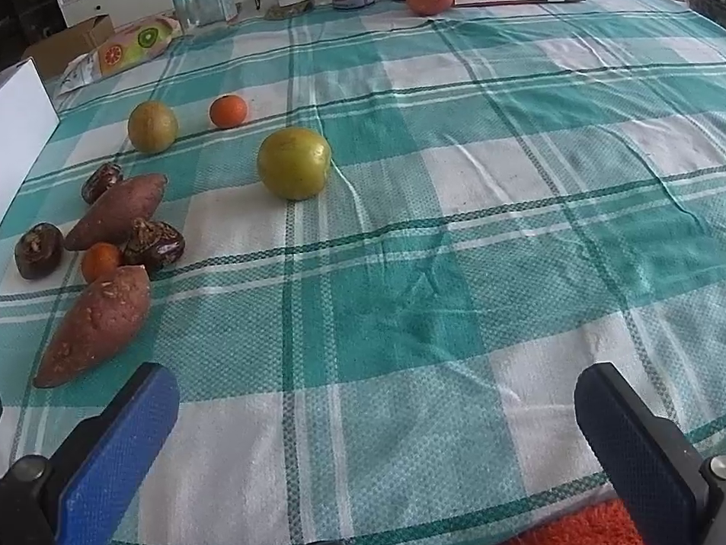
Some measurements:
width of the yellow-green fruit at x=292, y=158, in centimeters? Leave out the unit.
4.9
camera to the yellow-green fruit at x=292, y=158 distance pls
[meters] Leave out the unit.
0.296
